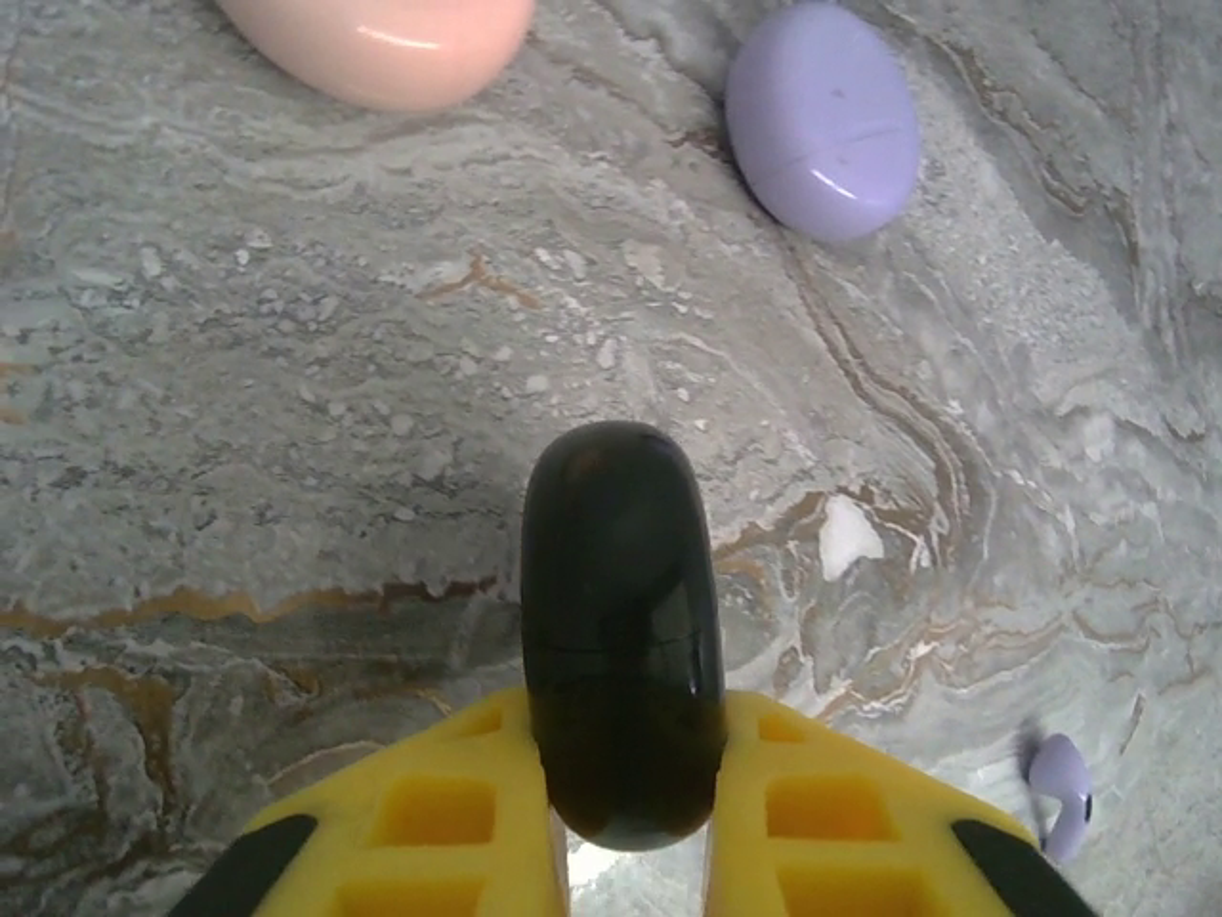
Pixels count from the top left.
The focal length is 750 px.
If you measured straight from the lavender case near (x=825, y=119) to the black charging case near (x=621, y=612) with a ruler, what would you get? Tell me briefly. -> I get 12.0 cm.
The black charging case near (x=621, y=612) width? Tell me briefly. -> 1.9 cm, roughly.
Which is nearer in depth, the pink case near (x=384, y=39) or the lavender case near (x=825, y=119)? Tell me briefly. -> The pink case, by the look of it.
